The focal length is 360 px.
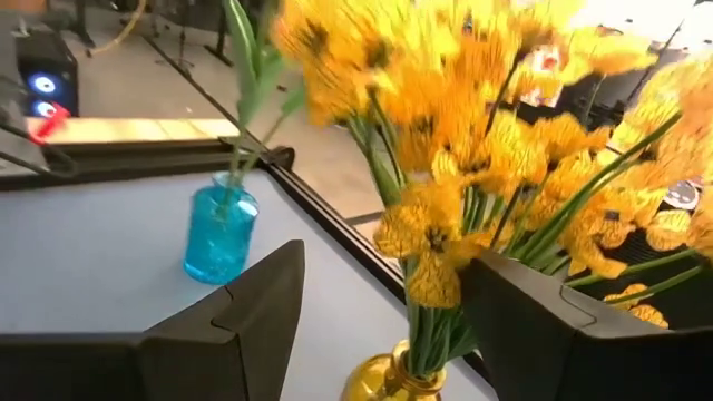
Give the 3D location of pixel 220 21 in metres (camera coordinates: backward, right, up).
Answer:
(-3.985, -1.483, 1.936)

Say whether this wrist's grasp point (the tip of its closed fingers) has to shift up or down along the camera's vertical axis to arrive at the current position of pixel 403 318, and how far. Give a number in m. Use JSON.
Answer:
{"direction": "down", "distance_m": 0.120}

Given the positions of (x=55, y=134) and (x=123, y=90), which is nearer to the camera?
(x=55, y=134)

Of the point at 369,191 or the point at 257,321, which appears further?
the point at 369,191

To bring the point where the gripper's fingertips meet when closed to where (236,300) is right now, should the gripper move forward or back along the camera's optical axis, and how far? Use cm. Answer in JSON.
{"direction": "back", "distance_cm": 4.1}

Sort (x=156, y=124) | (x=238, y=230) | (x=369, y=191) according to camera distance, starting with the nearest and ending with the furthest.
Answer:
(x=238, y=230)
(x=156, y=124)
(x=369, y=191)

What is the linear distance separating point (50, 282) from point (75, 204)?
0.388 feet

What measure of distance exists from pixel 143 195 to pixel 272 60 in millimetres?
309

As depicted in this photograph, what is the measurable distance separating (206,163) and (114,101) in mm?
2398

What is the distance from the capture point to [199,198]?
0.35 m

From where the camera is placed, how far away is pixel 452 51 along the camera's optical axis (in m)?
0.10

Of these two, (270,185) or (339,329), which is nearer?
(339,329)

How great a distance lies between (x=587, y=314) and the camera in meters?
0.06

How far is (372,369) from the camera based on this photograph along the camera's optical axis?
23.1 centimetres

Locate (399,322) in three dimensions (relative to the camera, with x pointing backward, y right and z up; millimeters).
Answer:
(-408, 51, -142)

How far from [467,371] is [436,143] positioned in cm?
35.7

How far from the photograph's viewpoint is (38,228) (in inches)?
14.05

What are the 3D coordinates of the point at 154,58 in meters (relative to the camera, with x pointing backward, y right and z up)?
(-3.374, -1.874, 1.297)

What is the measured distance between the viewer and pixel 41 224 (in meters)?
0.36

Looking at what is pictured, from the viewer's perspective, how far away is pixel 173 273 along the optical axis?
36.6cm

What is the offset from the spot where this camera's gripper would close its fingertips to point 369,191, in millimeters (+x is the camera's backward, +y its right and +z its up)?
(-2406, 94, 58)

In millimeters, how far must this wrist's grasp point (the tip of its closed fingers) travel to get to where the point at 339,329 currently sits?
291

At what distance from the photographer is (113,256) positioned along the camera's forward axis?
359 millimetres

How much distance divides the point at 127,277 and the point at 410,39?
36.0 cm

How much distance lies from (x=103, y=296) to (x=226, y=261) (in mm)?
108

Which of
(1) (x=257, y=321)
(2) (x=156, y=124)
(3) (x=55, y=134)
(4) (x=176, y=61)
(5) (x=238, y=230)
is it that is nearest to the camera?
(1) (x=257, y=321)

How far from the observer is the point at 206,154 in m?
0.56
